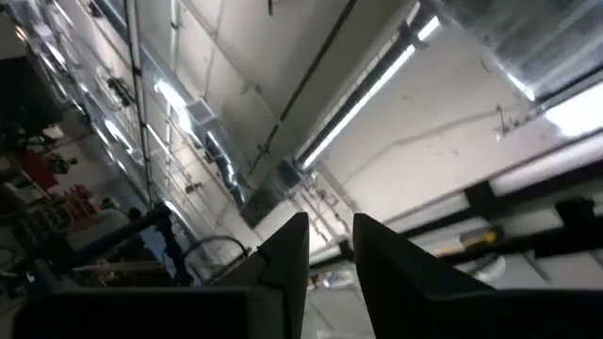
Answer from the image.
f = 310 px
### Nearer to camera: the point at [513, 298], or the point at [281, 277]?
The point at [513, 298]

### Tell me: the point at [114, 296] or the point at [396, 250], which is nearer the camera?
The point at [114, 296]

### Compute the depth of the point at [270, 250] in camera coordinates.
Around 7.5 centimeters

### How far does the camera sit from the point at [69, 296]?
Around 3.5 centimeters

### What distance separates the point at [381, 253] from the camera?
Around 7.8 centimeters

